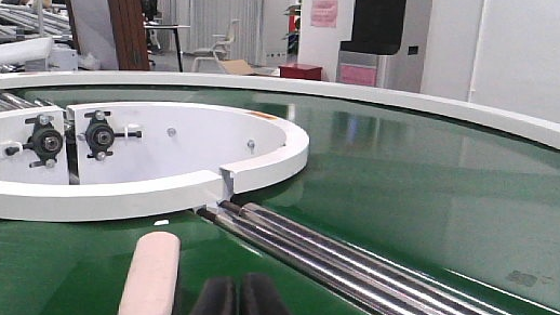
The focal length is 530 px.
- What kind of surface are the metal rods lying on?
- A glossy green surface
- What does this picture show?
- A glossy green surface holds curved white pieces, several shiny metal rods and a pale pinkish rounded object, with a room behind it.
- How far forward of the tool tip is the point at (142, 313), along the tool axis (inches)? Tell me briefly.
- About 7.8 in along the axis.
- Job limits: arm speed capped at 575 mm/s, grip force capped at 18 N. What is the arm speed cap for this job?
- The arm speed is capped at 575 mm/s.
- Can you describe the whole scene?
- A shiny green surface with a raised white rim fills most of the view, with a curved white structure carrying dark round fittings on the left. A bundle of metal rods runs diagonally across the lower right, and a pale pinkish rounded bar stands out near the bottom. Behind the rim is a bright indoor room with a chair, a grey curtain and white walls.
